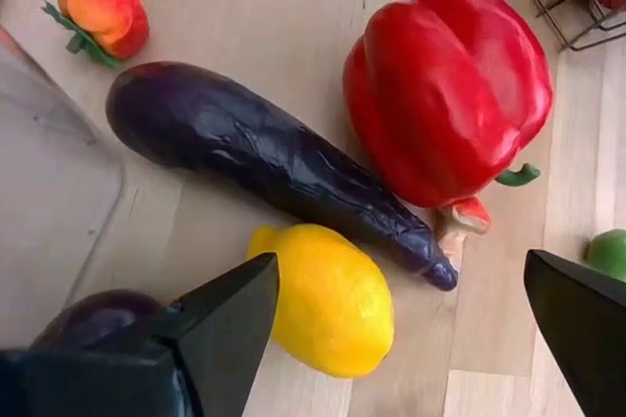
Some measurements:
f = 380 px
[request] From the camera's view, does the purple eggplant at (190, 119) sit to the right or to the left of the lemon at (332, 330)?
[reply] left
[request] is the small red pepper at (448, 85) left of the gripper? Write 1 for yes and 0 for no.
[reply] 0
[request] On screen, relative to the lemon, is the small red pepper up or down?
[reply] up
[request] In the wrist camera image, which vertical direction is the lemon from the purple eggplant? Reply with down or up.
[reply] down
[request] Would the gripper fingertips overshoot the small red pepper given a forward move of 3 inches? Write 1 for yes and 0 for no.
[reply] 1
